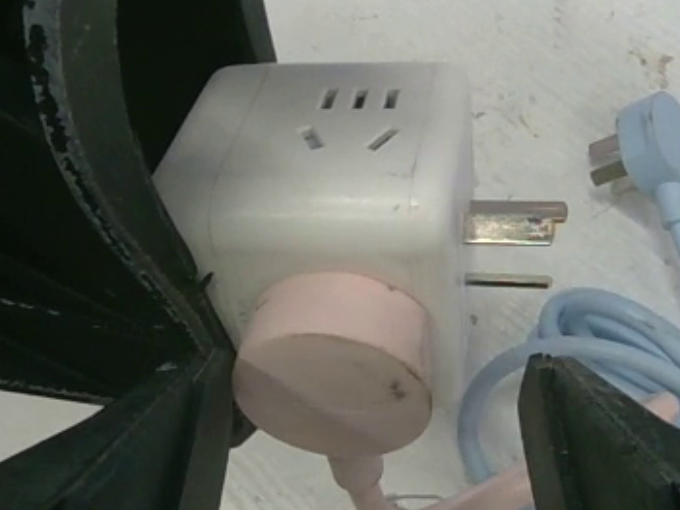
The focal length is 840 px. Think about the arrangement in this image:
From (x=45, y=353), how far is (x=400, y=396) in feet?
0.226

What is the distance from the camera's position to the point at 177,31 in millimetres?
194

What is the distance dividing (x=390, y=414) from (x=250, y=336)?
28 mm

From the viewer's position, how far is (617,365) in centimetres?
26.7

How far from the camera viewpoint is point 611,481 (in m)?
0.093

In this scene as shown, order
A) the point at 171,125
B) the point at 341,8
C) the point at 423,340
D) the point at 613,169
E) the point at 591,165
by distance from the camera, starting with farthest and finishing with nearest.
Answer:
1. the point at 341,8
2. the point at 591,165
3. the point at 613,169
4. the point at 171,125
5. the point at 423,340

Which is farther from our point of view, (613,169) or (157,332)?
(613,169)

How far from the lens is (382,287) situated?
0.484 ft

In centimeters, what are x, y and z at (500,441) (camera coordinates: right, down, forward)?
(5.9, 6.7, 30.1)

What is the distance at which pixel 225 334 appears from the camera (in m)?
0.163

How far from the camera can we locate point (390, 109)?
164mm

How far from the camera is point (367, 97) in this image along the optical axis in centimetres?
16.8

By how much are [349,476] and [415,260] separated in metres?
0.051

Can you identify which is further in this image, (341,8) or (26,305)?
(341,8)

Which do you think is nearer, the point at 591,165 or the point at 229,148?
the point at 229,148

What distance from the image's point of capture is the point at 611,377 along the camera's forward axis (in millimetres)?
272

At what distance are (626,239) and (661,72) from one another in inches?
2.88

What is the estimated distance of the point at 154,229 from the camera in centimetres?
14.2

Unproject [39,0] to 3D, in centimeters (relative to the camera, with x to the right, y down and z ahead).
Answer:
(-3.5, -3.0, 10.1)

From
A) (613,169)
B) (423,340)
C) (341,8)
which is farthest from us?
(341,8)

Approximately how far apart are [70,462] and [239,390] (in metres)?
0.060

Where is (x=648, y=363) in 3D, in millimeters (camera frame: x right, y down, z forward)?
(98, 35, 262)
